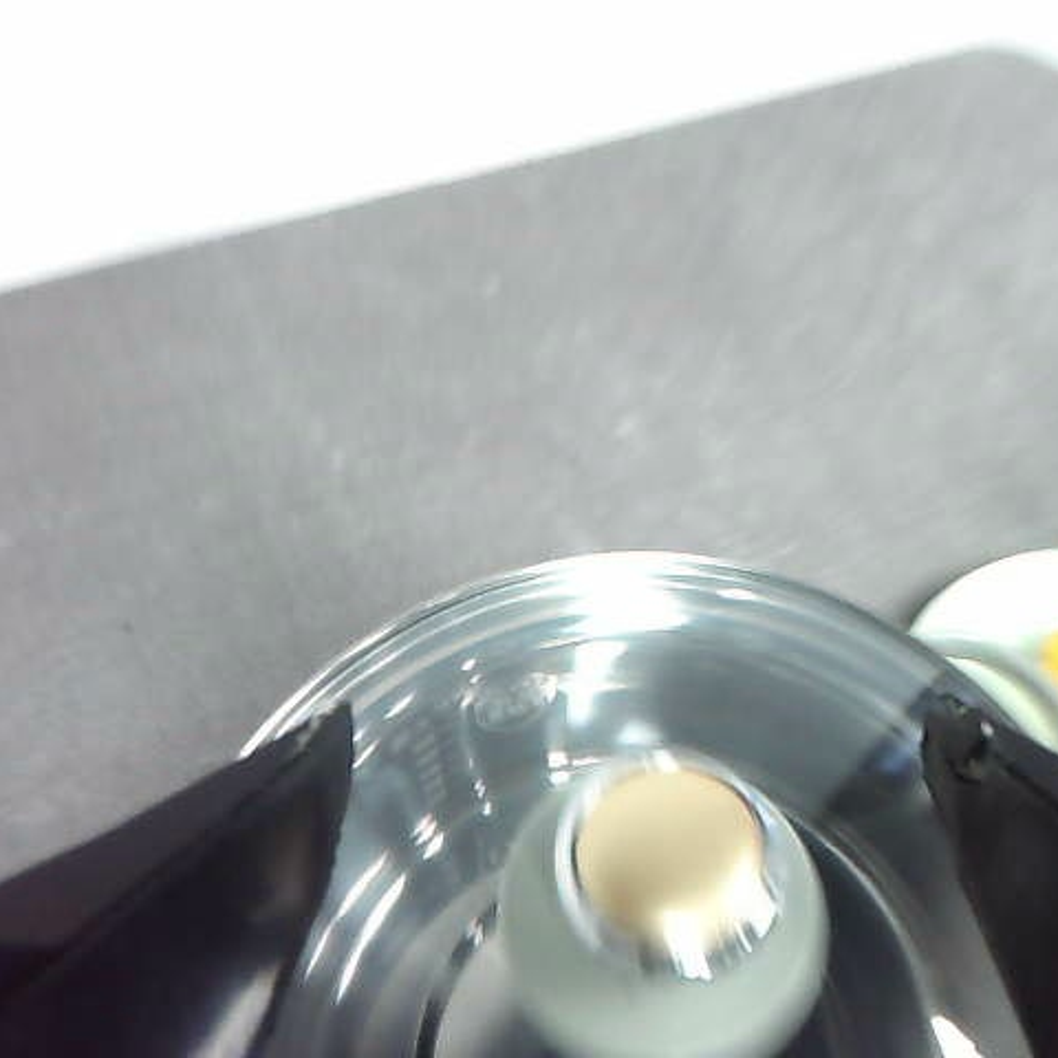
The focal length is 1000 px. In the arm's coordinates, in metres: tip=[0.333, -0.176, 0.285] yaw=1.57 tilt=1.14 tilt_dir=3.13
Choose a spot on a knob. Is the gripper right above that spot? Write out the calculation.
Knob: at (666, 893)
Going straight down, the gripper lands at: (626, 1008)
Error right in the image ≈ 0.007 m
Error up in the image ≈ 0.013 m
Image right, in the arm's axes = (cos(yaw), sin(yaw)) = (cos(1.57), sin(1.57)) = (0.001, 1.000)
Image up, in the arm's axes = (-sin(yaw), cos(yaw)) = (-1.000, 0.001)
Move = error right × image right + error up × image up = 0.007 × (0.001, 1.000) + 0.013 × (-1.000, 0.001) = (-0.013, 0.007) m
Goal = tip + move = (0.333, -0.176) + (-0.013, 0.007) = (0.320, -0.169) m
Length of the move = √((-0.013)² + 0.007²) = 0.015 m
Lined up (within 0.02 m)? 0.015 < 0.02, so yes
